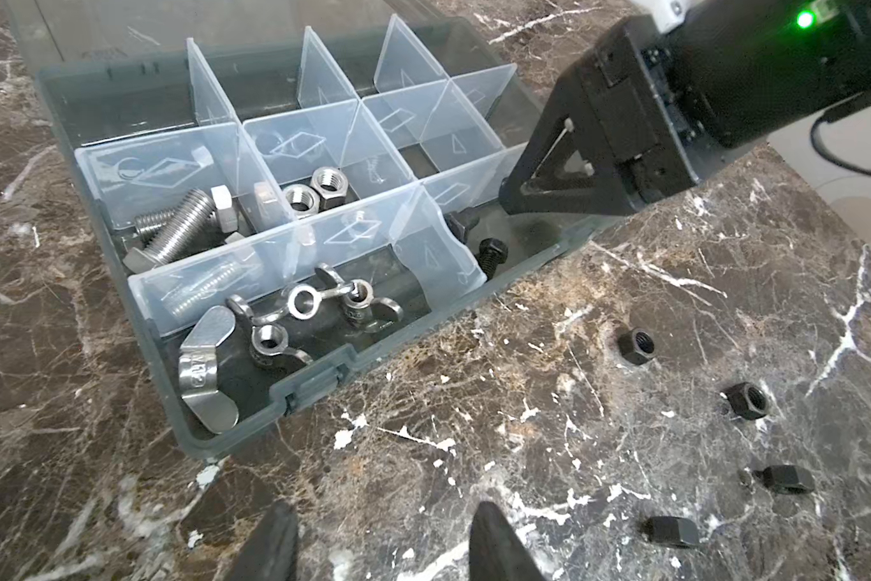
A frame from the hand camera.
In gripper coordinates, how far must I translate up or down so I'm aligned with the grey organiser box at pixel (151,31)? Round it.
10 centimetres up
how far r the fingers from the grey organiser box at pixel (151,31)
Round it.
35 centimetres
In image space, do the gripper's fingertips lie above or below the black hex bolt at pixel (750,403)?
below
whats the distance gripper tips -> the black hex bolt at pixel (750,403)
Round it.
32 centimetres
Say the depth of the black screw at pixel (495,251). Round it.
28 centimetres
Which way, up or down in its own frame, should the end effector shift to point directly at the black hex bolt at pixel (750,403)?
down
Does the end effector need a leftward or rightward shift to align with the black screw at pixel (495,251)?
right
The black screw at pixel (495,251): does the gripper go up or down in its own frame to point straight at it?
down
